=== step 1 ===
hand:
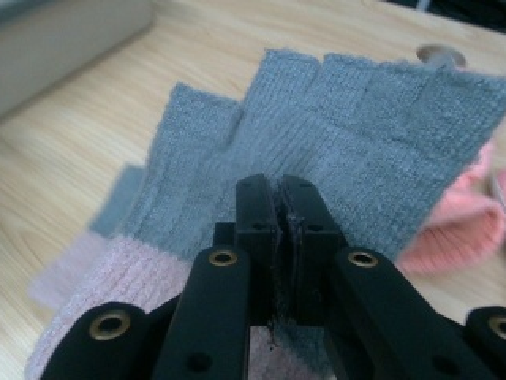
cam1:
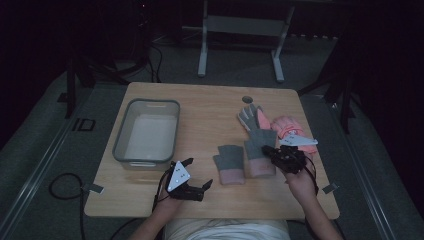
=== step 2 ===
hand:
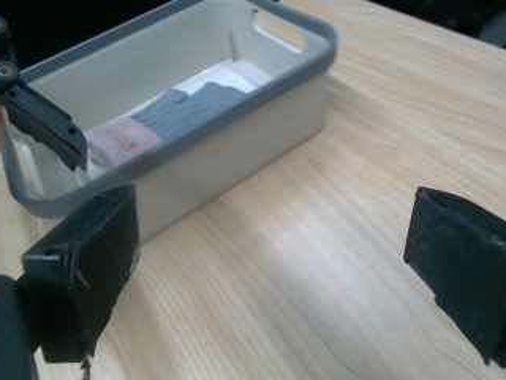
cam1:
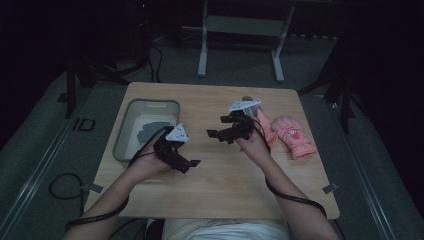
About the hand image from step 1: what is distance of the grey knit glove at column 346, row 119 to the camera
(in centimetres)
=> 11.3 centimetres.
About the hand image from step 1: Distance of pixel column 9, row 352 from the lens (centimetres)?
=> 19.4 centimetres.
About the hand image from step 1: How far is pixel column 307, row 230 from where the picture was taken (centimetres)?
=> 7.7 centimetres.
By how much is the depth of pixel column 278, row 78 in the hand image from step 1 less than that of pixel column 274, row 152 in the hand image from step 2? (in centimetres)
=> 17.9 centimetres.
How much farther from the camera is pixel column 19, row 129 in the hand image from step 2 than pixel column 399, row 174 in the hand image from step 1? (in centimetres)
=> 5.5 centimetres.
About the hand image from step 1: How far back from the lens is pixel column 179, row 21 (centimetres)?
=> 41.4 centimetres.
